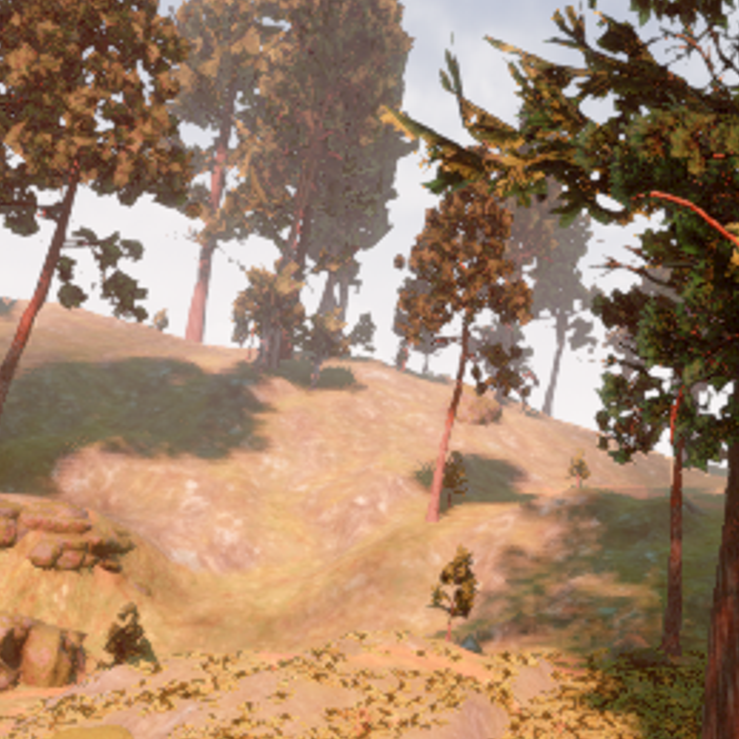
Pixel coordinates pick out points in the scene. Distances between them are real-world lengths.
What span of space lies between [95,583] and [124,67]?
30.3 meters

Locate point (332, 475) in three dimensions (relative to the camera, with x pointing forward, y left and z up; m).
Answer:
(66.07, 2.00, -7.50)

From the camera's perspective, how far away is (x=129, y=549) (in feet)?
167

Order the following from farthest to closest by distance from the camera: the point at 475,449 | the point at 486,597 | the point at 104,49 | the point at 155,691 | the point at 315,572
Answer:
the point at 475,449 → the point at 104,49 → the point at 315,572 → the point at 486,597 → the point at 155,691

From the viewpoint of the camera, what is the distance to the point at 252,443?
226 feet

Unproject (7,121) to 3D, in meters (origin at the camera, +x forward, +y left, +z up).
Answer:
(58.22, 20.41, 14.53)

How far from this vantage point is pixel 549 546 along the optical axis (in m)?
51.9

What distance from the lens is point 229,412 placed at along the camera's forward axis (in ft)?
240

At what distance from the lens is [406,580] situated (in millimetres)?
50284

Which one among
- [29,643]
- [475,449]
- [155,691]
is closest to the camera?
[155,691]

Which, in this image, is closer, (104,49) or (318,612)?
(318,612)

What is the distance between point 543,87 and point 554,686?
20.6m

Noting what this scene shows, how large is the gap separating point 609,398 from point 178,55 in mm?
45090

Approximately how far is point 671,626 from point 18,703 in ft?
84.1

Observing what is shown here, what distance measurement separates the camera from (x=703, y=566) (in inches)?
1761

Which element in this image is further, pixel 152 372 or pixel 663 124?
pixel 152 372

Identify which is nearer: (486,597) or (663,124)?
(663,124)

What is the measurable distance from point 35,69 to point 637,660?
4645cm

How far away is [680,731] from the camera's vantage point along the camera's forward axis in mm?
28460

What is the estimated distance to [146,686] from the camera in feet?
108

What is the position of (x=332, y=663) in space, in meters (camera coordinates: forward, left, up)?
(31.01, 0.93, -9.75)

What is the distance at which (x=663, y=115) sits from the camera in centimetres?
2174

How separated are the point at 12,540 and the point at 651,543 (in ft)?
106
